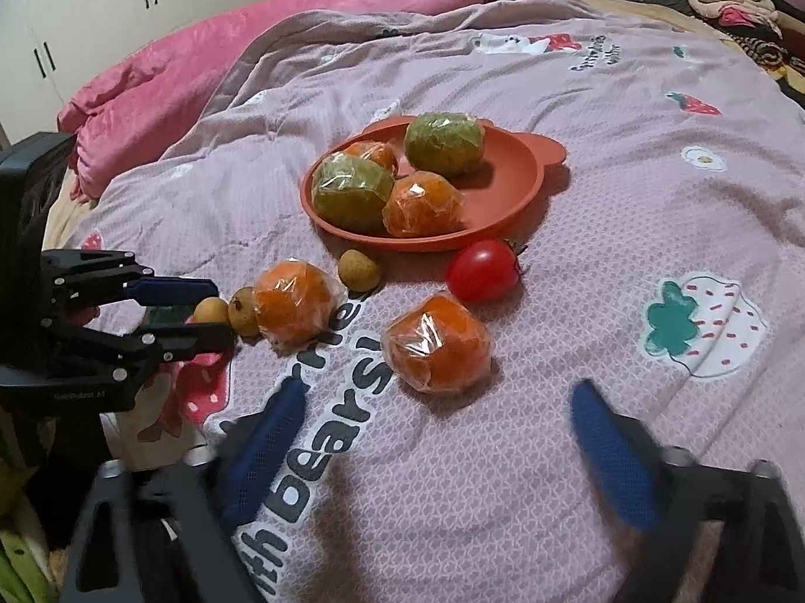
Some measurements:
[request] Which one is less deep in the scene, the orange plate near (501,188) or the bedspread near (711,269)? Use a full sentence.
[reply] Between the orange plate near (501,188) and the bedspread near (711,269), the one that comes first in depth is the bedspread.
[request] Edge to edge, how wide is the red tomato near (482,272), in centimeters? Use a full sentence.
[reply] To fit around the red tomato near (482,272), the fingers should spread 3.3cm.
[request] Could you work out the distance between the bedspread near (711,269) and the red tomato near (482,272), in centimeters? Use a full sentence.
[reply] The red tomato near (482,272) lies at a distance from the bedspread near (711,269) of about 11.8cm.
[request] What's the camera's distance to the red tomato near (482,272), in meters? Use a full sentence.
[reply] The red tomato near (482,272) has a depth from the camera of 0.150m.
